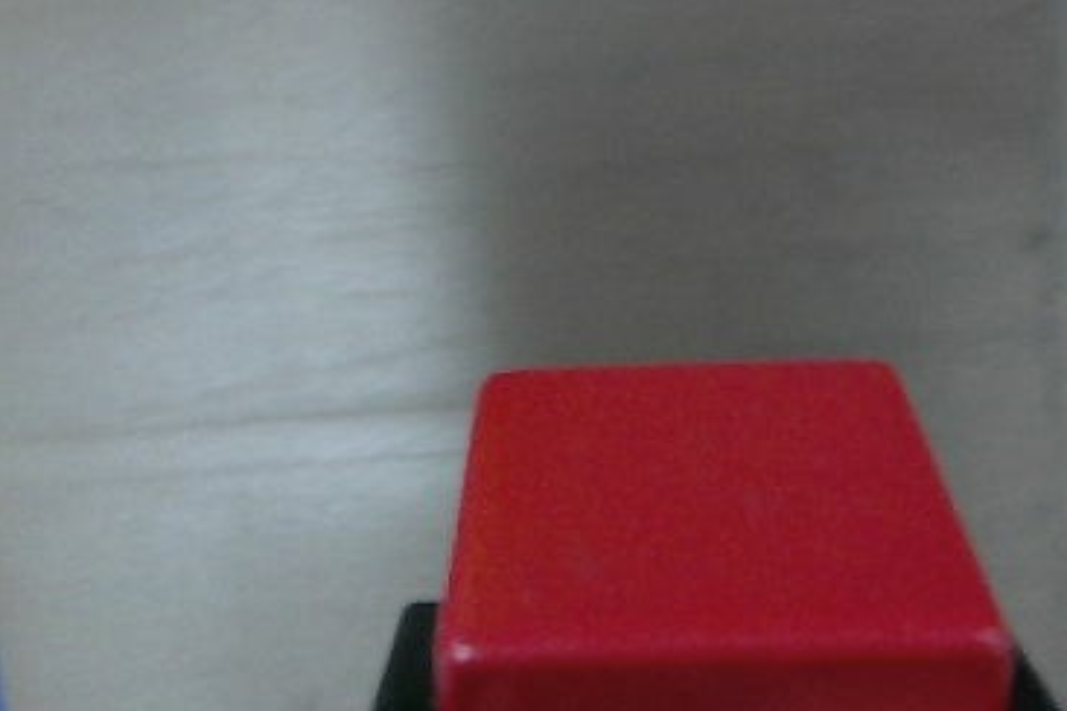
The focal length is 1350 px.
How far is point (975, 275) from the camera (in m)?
0.249
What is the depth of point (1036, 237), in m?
0.247
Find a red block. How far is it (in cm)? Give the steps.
Pixel: (724, 651)
Edge pixels: (441, 623), (1001, 623)
Size in pixels = 1001 − 441 = 560 px
Physical size ≈ 4.7 cm
Depth = focal length × physical size / size in pixels = 1350 × 4.7 / 560 = 11.3 cm
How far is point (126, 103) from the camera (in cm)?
25.2
